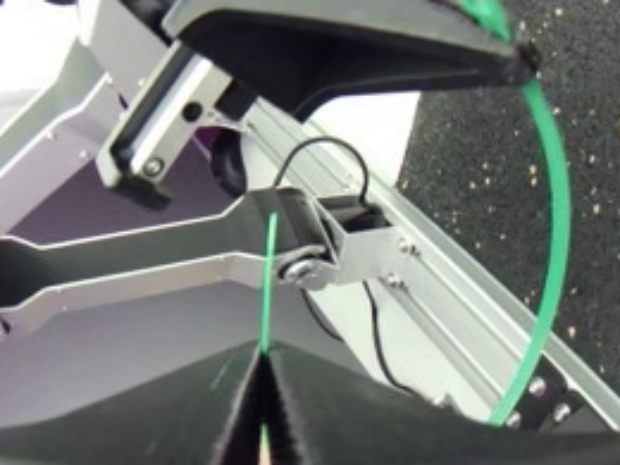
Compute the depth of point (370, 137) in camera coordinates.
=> 22.3 inches
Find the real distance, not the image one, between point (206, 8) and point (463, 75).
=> 2.4 inches
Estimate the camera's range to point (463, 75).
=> 4.0 inches
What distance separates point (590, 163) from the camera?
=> 13.0 inches
